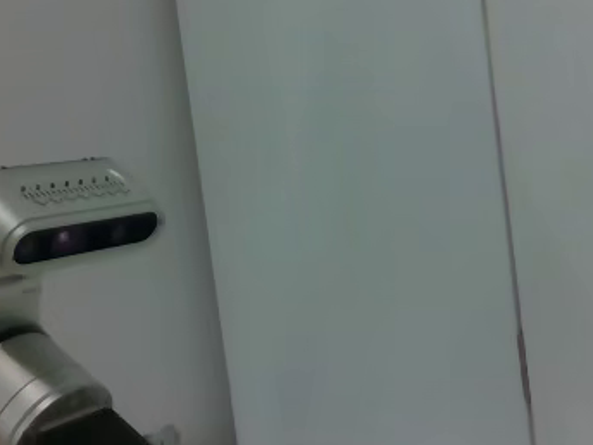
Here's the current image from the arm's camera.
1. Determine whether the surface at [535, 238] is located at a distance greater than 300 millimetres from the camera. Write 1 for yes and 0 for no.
1
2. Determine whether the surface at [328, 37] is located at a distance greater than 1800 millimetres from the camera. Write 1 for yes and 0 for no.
0
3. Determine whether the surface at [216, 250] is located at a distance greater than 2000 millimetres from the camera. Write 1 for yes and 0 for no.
0
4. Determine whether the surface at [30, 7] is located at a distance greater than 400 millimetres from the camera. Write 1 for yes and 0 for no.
1
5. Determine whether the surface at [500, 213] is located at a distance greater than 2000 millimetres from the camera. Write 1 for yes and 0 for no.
0
